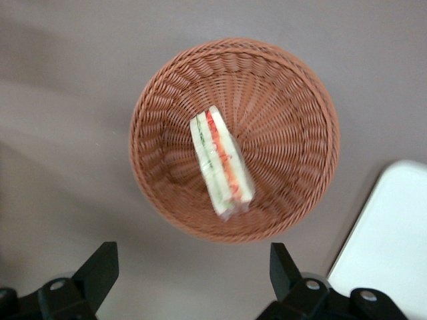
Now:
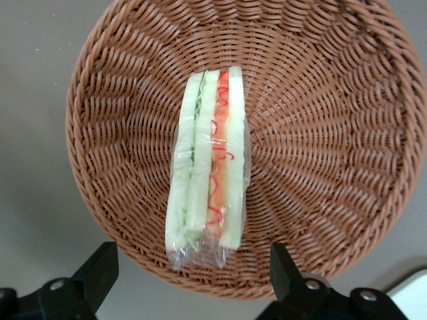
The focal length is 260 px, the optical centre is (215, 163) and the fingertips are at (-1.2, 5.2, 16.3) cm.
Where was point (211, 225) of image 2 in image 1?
[234, 194]
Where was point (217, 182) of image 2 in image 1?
[229, 172]
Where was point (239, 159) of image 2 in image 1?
[234, 156]
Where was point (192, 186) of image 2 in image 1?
[217, 180]
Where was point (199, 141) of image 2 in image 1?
[211, 156]
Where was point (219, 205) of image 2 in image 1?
[234, 183]
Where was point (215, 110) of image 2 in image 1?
[211, 136]
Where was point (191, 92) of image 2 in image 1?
[195, 131]
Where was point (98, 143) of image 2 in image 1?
[155, 180]
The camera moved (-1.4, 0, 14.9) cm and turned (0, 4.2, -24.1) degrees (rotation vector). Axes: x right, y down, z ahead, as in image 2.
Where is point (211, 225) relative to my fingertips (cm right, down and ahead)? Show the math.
Match in image 1: (234, 194)
Lens distortion: small
With the camera's turn undone = (234, 194) rotated by (0, -4.2, 24.1) degrees = (201, 195)
Parallax in y = 195 - 225 = -30 px
Pixels from centre = 195 - 163 = 32 px
Depth = (focal length * move down - pixels from centre * move ahead) / parallax = (260 * 0 - 32 * 14.9) / (-30) = (0 - 476.8) / (-30) = -476.8 / (-30) = 15.9 cm
Right of the camera = (x - centre x) * depth / focal length = (211 - 215) * 15.9 / 260 = -0.2 cm
Down from the camera = (y - centre y) * depth / focal length = (225 - 163) * 15.9 / 260 = 3.8 cm
Offset = (right, down, depth) - fingertips = (-0.2, 3.8, 15.9) - (-1.2, 5.2, 16.3) = (1.0, -1.4, -0.4) cm
Between the fingers? maybe
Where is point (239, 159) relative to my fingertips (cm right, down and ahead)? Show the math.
Match in image 1: (234, 156)
Lens distortion: small
With the camera's turn undone = (234, 156) rotated by (0, -4.2, 24.1) degrees = (217, 160)
Parallax in x = 217 - 239 = -22 px
Pixels from centre = 217 - 215 = 2 px
Depth = (focal length * move right - pixels from centre * move ahead) / parallax = (260 * (-1.4) - 2 * 14.9) / (-22) = (-364 - 29.8) / (-22) = -393.8 / (-22) = 17.9 cm
Right of the camera = (x - centre x) * depth / focal length = (239 - 215) * 17.9 / 260 = 1.7 cm
Down from the camera = (y - centre y) * depth / focal length = (159 - 163) * 17.9 / 260 = -0.3 cm
Offset = (right, down, depth) - fingertips = (1.7, -0.3, 17.9) - (-1.2, 5.2, 16.3) = (2.9, -5.5, 1.6) cm
Between the fingers? no
